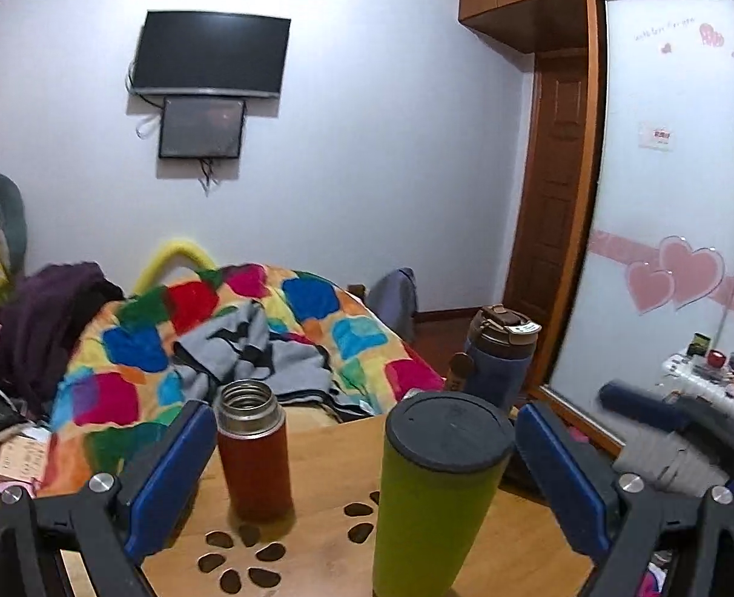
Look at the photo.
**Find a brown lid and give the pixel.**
(505, 324)

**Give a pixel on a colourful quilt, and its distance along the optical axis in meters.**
(310, 297), 1.047 m

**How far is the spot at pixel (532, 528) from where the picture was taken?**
Around 0.290 m

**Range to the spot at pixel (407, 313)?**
Around 2.084 m

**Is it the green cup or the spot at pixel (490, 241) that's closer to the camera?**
The green cup

